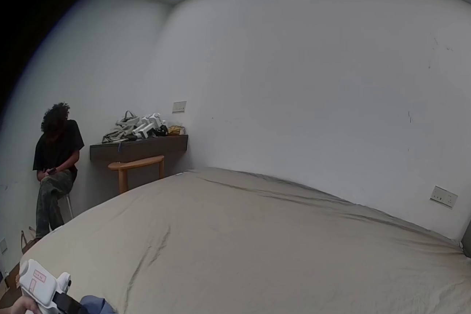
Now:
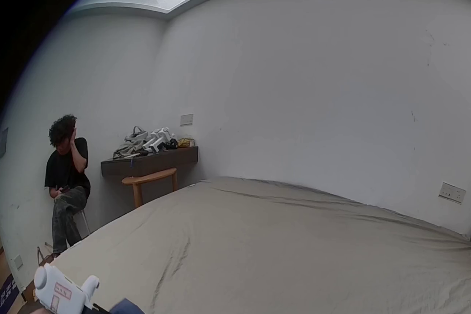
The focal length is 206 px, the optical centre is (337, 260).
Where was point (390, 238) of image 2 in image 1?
[380, 239]
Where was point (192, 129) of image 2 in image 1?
[184, 116]
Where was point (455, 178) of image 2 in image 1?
[448, 182]
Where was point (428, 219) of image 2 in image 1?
[417, 222]
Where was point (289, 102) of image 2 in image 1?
[284, 94]
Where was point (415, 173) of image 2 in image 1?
[408, 175]
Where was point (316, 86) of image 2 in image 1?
[314, 80]
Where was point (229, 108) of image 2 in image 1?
[223, 97]
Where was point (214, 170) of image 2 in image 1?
[202, 160]
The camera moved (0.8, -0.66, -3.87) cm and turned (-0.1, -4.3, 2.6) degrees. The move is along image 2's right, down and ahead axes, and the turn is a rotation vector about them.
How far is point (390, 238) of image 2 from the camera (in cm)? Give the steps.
In image 1: (380, 239)
Lens distortion: small
Without the rotation = (380, 239) rotated by (0.1, 4.3, -2.6) degrees = (395, 236)
Shift in x = 395 - 390 = 5 px, too small to triangulate
Estimated depth: about 95.9 cm
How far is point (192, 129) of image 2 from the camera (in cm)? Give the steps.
In image 1: (184, 116)
Lens distortion: too large to triangulate
Estimated depth: about 124.4 cm
